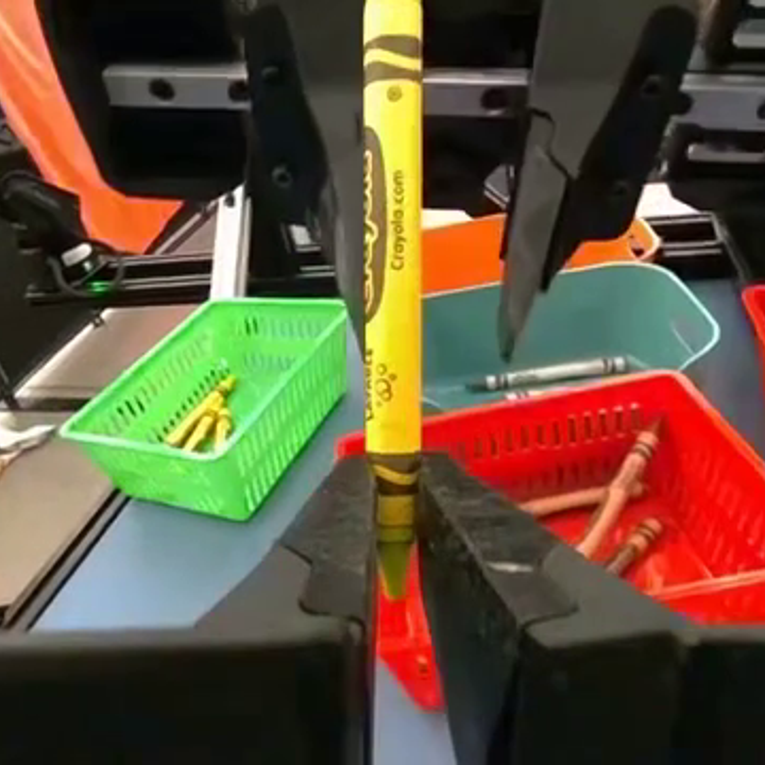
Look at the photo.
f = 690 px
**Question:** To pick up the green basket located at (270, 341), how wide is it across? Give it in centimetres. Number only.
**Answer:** 15.9

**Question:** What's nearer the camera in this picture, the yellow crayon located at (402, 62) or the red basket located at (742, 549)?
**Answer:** yellow crayon

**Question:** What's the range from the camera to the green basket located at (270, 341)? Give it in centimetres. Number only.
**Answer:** 45.6

